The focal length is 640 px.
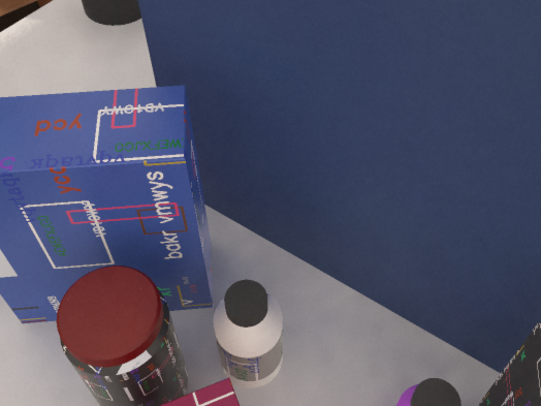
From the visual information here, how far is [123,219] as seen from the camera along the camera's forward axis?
434mm

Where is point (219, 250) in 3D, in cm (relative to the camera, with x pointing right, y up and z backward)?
(-4.7, -4.3, -58.4)

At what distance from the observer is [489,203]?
15.00 inches

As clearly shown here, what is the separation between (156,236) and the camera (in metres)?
0.454

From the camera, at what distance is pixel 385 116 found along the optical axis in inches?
15.00

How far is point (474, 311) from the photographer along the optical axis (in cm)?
47.3

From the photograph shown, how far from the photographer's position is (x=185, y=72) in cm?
47.5

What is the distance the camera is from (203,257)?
0.485 m

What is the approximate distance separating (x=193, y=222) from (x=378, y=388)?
20.3 centimetres

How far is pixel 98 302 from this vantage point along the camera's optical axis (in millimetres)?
409

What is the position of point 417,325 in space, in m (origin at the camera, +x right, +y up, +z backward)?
(0.124, -0.103, -0.538)

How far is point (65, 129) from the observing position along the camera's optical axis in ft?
1.324

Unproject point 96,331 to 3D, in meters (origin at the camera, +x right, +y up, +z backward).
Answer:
(-0.107, -0.079, -0.398)
